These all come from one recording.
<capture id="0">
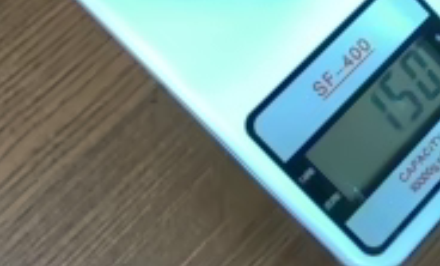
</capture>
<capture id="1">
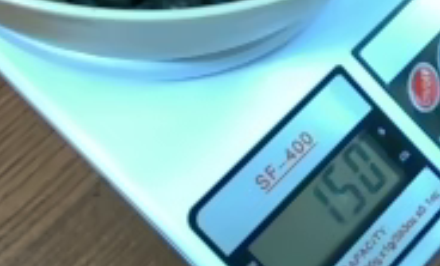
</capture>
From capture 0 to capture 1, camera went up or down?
Up.

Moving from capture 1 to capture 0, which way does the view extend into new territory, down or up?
Down.

